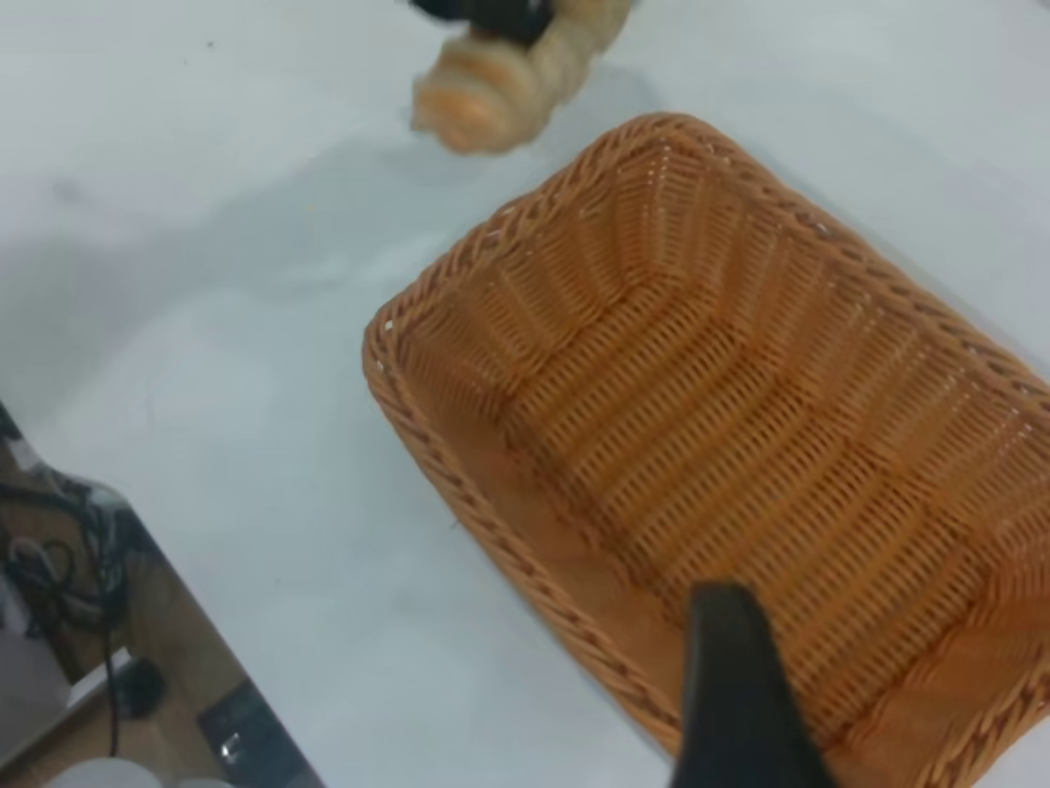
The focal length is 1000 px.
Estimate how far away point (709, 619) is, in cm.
11.2
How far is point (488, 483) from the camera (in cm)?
43.1
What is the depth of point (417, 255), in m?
0.556
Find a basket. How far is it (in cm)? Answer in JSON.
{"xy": [381, 352], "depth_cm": 43.1}
